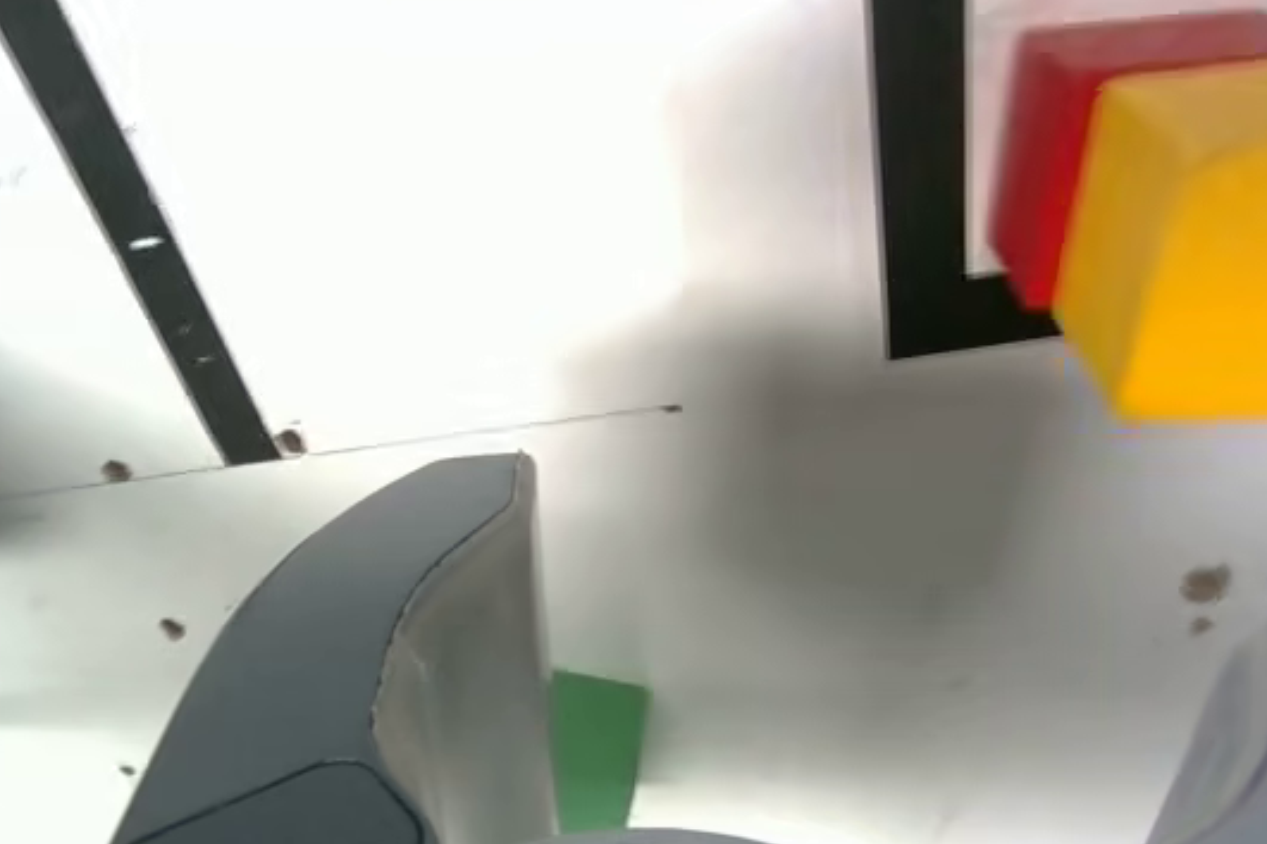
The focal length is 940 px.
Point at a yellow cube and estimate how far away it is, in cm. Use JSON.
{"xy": [1175, 303], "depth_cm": 12.8}
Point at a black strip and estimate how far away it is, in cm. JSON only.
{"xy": [39, 41], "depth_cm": 21.6}
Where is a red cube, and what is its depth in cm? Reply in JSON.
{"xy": [1062, 70], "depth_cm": 15.4}
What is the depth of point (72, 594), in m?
0.334
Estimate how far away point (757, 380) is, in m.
0.232
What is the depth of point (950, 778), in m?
0.302
